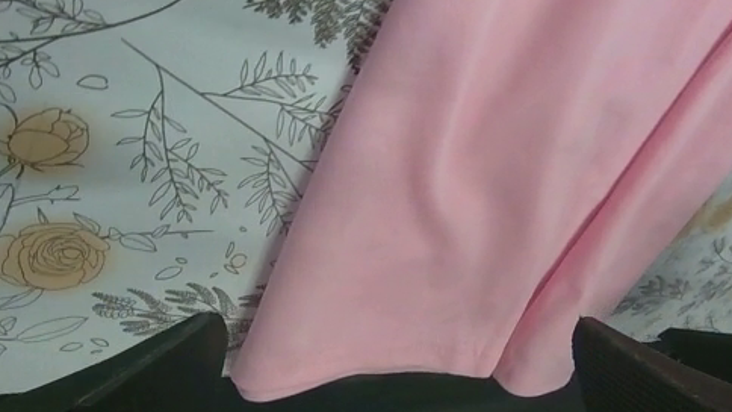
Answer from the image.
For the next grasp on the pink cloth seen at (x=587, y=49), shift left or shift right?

Measured against the claw, the pink cloth seen at (x=587, y=49) lies right.

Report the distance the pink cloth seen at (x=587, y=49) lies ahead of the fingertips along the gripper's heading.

The along-axis distance from the fingertips to the pink cloth seen at (x=587, y=49) works out to 119 mm.

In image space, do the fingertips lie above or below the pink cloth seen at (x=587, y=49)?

The fingertips appear below the pink cloth seen at (x=587, y=49) in the photo.

